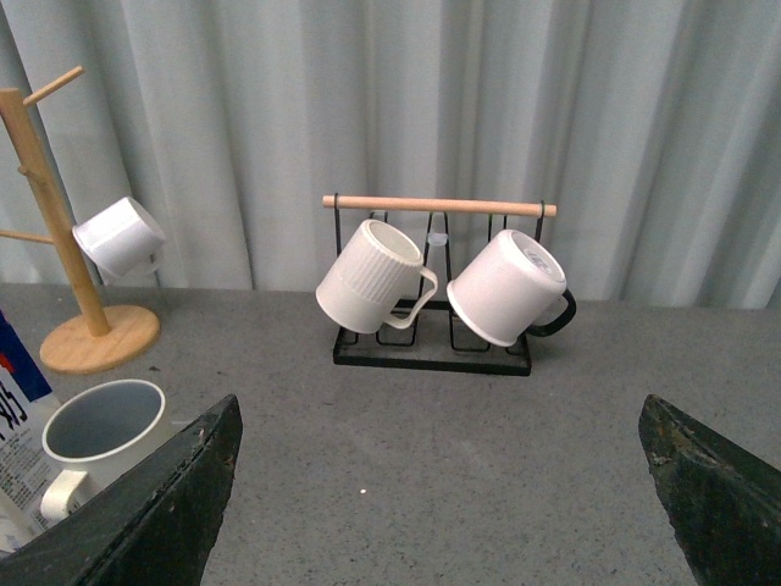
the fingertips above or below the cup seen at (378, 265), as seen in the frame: below
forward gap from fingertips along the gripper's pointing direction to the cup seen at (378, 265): 35.5 cm
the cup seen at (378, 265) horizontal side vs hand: left
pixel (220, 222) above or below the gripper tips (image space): above
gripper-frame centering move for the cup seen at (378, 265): left: 2.1 cm, then down: 14.2 cm
